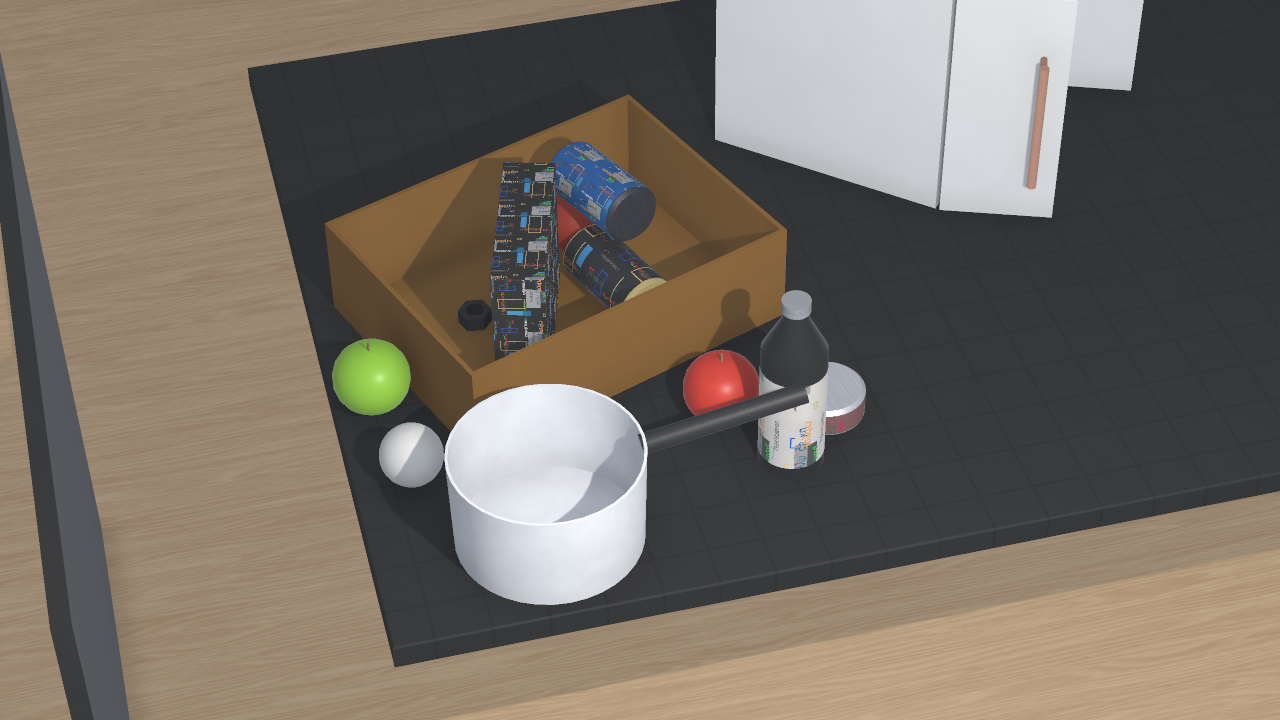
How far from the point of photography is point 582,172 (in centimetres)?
286.4

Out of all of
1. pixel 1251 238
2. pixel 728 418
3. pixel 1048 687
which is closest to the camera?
pixel 728 418

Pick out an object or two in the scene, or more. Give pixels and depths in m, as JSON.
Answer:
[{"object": "can", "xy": [603, 191], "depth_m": 2.836}, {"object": "ball", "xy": [411, 454], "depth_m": 2.673}]

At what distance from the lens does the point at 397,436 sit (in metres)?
2.682

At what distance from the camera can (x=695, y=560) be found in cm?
263.8

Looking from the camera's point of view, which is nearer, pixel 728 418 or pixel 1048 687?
pixel 728 418

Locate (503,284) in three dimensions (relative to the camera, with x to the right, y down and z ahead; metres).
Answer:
(-0.141, -0.078, 2.711)

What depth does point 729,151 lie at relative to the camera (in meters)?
3.130

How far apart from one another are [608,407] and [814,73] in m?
0.568

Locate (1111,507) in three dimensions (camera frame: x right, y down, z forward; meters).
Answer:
(0.481, 0.151, 2.689)

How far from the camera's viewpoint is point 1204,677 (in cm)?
349.7

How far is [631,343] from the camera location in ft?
9.140

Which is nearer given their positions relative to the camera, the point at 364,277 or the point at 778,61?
the point at 364,277

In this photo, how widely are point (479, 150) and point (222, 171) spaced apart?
128.7 cm

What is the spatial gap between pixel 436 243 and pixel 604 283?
0.214 meters

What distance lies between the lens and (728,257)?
9.187ft

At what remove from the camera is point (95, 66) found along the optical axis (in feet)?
14.912

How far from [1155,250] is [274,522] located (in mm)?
1375
